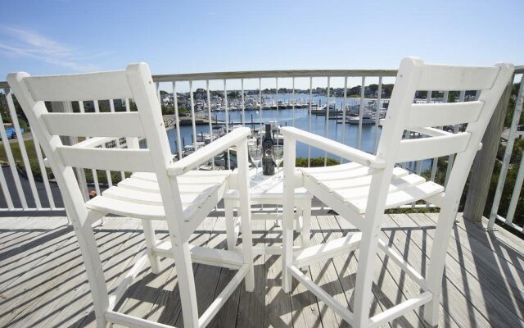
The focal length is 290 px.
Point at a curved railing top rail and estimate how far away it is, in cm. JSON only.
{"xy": [273, 75], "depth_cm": 195.2}
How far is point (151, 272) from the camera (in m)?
1.624
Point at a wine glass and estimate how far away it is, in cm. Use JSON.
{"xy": [255, 158], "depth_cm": 168.9}
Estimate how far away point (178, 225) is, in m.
0.980
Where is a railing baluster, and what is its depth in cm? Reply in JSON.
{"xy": [506, 165], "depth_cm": 180.1}
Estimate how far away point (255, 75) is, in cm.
194.1
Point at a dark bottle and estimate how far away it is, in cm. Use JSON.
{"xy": [268, 152], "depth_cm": 167.2}
